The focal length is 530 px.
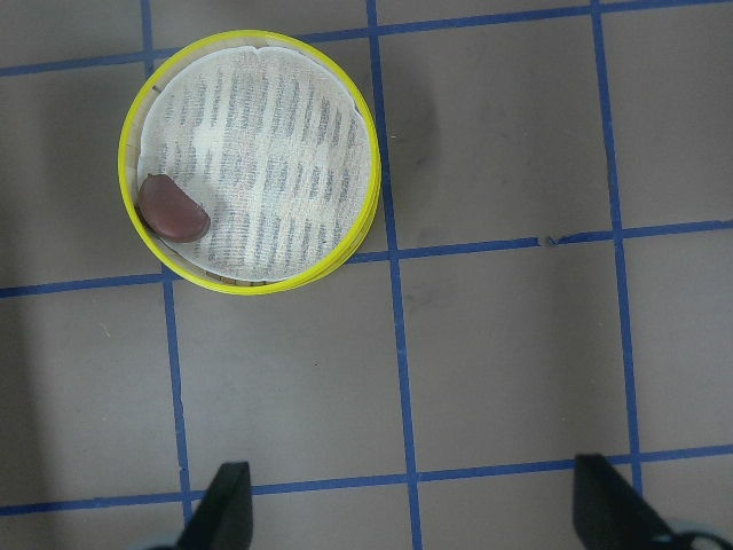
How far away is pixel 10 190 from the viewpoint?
0.57 m

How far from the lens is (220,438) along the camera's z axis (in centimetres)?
57.1

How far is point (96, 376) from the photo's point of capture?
1.879ft

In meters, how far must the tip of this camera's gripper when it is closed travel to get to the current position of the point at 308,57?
0.38

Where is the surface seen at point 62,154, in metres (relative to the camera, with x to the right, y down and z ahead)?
(-0.336, -0.127, 0.570)

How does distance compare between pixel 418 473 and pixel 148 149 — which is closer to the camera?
pixel 148 149

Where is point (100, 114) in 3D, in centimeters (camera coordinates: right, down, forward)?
(-29.4, -17.0, 56.9)

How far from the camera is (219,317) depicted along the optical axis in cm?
56.9

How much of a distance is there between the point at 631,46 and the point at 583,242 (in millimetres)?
212

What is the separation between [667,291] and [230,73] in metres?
0.49

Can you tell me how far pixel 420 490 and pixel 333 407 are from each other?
12.9 cm

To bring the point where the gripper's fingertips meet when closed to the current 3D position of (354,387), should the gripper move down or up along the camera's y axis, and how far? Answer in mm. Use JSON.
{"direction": "down", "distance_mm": 65}

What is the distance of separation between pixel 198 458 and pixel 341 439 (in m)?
0.16

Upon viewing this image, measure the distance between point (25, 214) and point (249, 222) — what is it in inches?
11.08

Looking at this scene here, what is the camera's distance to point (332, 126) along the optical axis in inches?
18.60

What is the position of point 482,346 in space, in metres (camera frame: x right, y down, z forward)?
(0.116, 0.080, 0.564)

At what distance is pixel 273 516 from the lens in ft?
1.87

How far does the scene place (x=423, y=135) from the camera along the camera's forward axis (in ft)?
1.84

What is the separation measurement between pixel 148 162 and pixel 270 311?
0.636 feet

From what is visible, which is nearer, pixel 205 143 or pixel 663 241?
pixel 205 143

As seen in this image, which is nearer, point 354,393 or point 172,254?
point 172,254

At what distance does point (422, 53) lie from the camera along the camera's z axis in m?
0.56

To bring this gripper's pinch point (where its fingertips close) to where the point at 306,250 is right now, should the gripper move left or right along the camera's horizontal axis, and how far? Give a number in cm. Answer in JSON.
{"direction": "left", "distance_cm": 7.1}

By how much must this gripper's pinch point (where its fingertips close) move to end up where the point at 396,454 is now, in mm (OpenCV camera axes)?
(14, 136, 407)

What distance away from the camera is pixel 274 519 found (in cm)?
57.0
